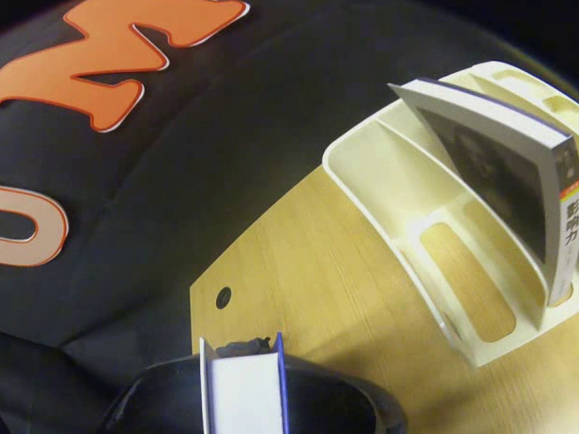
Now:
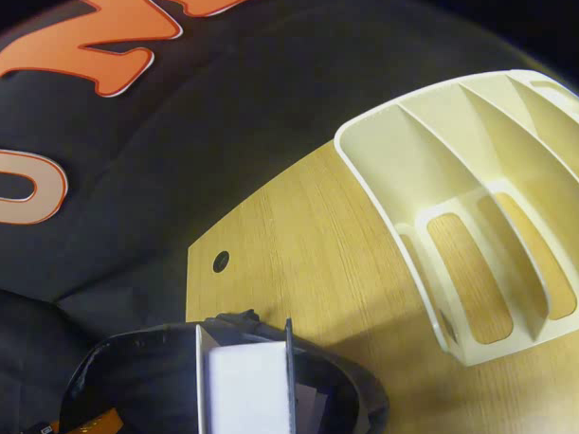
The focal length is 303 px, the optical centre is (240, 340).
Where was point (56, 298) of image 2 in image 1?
[62, 342]
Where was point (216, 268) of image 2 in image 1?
[219, 304]
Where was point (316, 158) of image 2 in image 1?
[306, 185]
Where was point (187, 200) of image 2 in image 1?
[185, 238]
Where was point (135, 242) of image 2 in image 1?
[138, 282]
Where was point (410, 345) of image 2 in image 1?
[418, 354]
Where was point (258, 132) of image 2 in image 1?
[247, 165]
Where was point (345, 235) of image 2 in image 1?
[342, 258]
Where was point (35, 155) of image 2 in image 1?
[35, 193]
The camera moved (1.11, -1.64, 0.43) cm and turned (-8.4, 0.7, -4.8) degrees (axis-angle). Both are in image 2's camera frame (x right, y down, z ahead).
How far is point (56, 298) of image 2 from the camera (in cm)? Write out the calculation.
Same point in image 1: (62, 342)
Lens distortion: too large to triangulate
Depth: about 93.3 cm
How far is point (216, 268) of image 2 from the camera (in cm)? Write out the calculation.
Same point in image 1: (219, 304)
Lens distortion: too large to triangulate
Depth: about 70.0 cm
